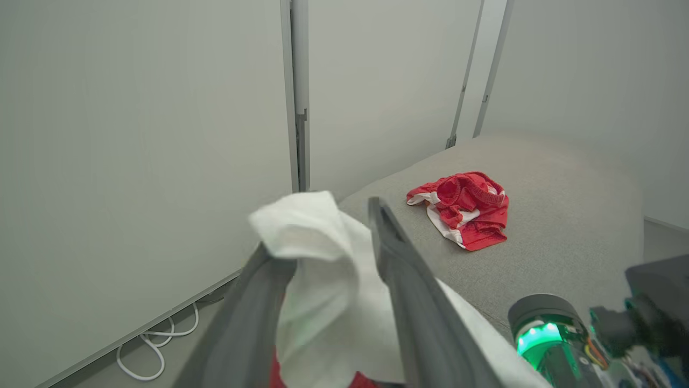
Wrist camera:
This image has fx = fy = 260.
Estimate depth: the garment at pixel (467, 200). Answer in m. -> 0.487m
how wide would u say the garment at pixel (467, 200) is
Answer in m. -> 0.138m
